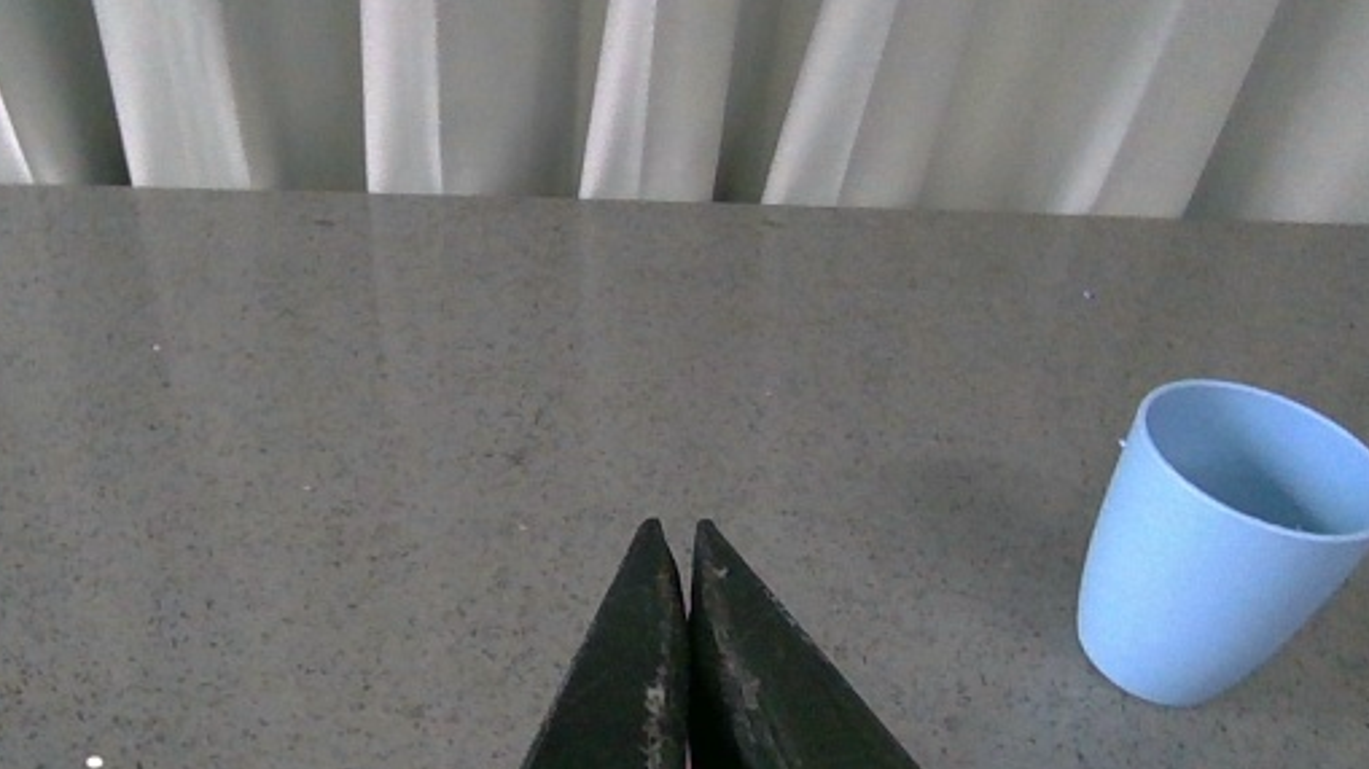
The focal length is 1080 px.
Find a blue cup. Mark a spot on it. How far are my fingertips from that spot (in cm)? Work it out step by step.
Where the fingertips would meet: at (655, 560), depth ≈ 10.2 cm
Blue cup: at (1182, 614), depth ≈ 35.0 cm
Ahead = object depth − fingertip depth = 35.0 − 10.2 = 24.8 cm
Right of the fingertips ≈ 19.6 cm
Down from the fingertips ≈ 7.1 cm
Total distance = √(ahead² + right² + down²) = √(24.8² + 19.6² + 7.1²) = 32.4 cm
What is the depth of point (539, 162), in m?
0.693
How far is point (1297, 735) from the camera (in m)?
0.375
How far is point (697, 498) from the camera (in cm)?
46.4
